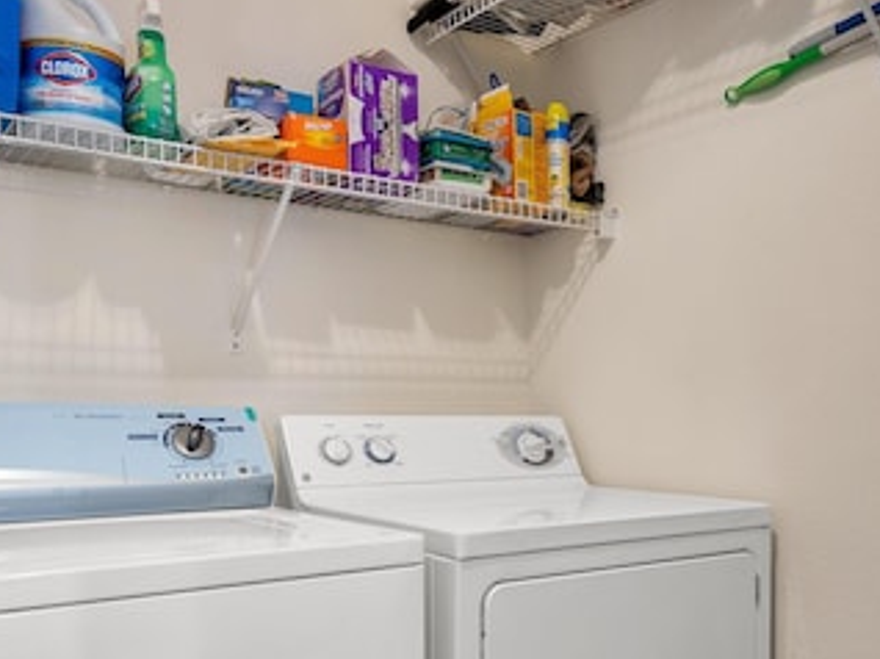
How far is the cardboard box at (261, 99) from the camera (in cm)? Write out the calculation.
Edges: (225, 88), (290, 106)
Actual span ≈ 13.8 cm
Span in the image = √((290 − 225)² + (106 − 88)²) = 67 px
Focal length ≈ 950 px
Distance from the camera = focal length × actual span ÷ span in the image = 950 × 13.8 ÷ 67 = 195.7 cm
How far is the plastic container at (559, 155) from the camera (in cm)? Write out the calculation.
Edges: (557, 101), (560, 209)
Actual span ≈ 25.1 cm
Span in the image = √((560 − 557)² + (209 − 101)²) = 108 px
Distance from the camera = focal length × actual span ÷ span in the image = 950 × 25.1 ÷ 108 = 220.8 cm
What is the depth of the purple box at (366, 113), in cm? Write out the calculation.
Edges: (380, 50), (380, 178)
Actual span ≈ 26.9 cm
Span in the image = 178 − 50 = 128 px
Distance from the camera = focal length × actual span ÷ span in the image = 950 × 26.9 ÷ 128 = 199.6 cm
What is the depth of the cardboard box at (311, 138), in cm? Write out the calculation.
Edges: (282, 140), (348, 140)
Actual span ≈ 13.3 cm
Span in the image = 348 − 282 = 66 px
Distance from the camera = focal length × actual span ÷ span in the image = 950 × 13.3 ÷ 66 = 191.4 cm
